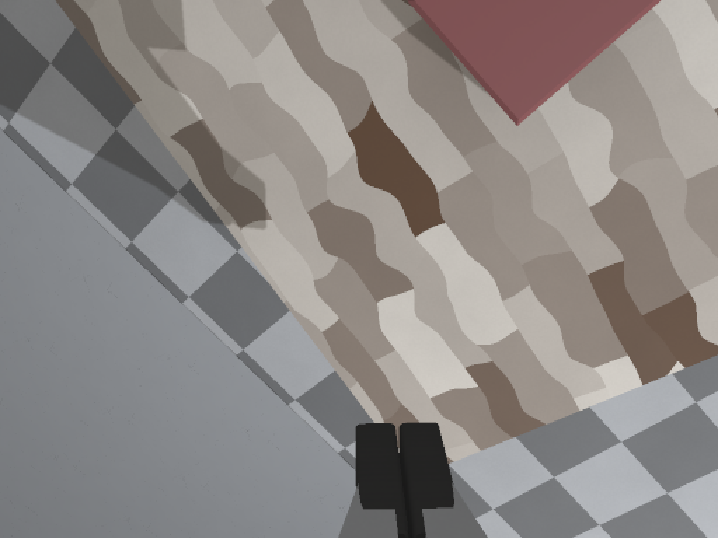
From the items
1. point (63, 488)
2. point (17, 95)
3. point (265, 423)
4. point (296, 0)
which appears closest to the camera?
point (296, 0)

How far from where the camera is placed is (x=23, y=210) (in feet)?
4.38

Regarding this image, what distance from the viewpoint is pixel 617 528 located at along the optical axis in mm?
248

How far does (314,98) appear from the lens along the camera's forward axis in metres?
0.20

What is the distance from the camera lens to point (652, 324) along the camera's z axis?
0.21 meters

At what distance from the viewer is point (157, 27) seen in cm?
19.8

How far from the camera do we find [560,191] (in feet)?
0.64

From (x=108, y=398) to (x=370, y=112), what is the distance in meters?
1.55

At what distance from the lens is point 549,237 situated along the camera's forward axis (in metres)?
0.20

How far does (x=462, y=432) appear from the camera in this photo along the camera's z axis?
0.24m

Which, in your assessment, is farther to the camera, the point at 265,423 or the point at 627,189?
the point at 265,423

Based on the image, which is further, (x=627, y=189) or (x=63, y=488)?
(x=63, y=488)

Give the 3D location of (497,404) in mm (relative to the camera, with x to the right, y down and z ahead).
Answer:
(58, 57, 233)

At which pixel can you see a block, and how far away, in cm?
(527, 42), 14.1 cm

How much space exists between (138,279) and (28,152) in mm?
1202

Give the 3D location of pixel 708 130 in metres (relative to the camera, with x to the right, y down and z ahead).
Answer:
(0.114, -0.045, 0.181)

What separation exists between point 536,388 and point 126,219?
0.599 feet

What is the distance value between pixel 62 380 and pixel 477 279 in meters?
1.59
